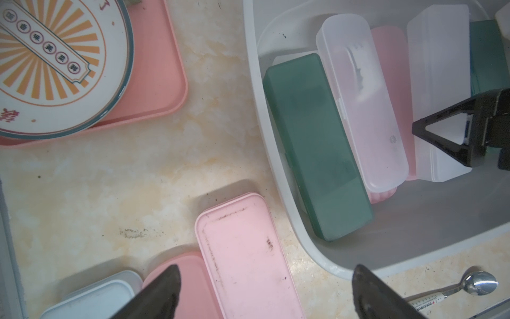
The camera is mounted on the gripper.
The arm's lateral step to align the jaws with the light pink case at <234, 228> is 30 mm to the left.
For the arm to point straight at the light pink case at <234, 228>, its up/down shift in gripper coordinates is 65 mm down.
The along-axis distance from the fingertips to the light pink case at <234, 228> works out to 94 mm.
